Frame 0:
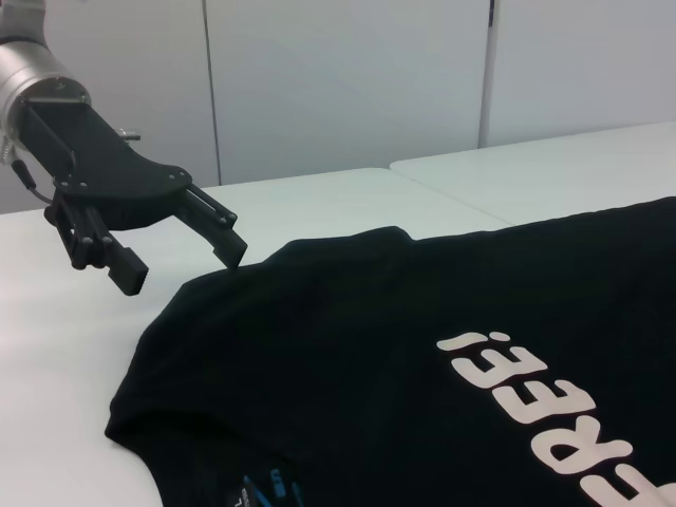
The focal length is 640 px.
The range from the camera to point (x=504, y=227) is 64.6 cm.
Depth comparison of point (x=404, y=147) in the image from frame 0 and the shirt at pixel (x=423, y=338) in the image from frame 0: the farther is point (x=404, y=147) in the image from frame 0.
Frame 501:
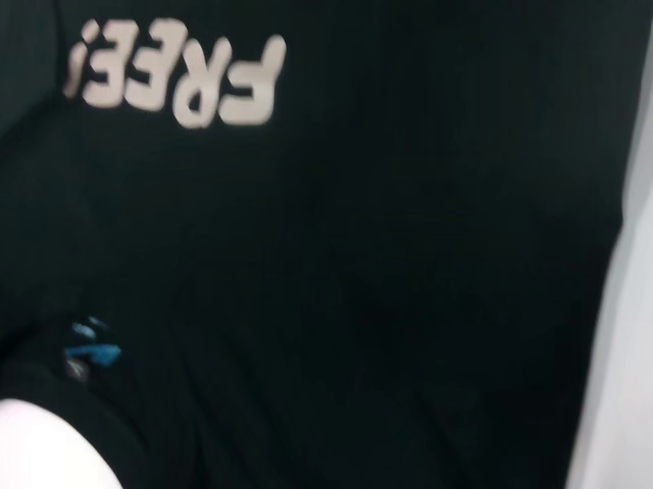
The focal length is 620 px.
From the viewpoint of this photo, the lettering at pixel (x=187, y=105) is 34.8 cm away.
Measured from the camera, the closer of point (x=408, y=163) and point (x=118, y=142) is point (x=408, y=163).
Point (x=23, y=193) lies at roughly 40.9 cm from the camera.
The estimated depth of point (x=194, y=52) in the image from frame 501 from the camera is 35.3 cm.
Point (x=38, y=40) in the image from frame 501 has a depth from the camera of 43.1 cm.
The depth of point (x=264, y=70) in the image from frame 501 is 32.4 cm.
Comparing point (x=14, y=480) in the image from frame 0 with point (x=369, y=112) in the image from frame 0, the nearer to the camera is point (x=14, y=480) in the image from frame 0.
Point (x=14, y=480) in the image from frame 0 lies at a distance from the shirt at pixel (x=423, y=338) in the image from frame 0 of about 25.3 cm.
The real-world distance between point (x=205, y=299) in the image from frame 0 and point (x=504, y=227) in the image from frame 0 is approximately 32.1 cm.
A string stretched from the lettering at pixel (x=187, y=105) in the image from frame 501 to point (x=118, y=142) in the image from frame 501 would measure 5.4 cm.
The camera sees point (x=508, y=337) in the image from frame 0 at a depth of 44.0 cm.
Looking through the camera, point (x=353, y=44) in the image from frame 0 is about 89.6 cm away.
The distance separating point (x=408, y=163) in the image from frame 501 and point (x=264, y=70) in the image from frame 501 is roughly 10.3 cm.
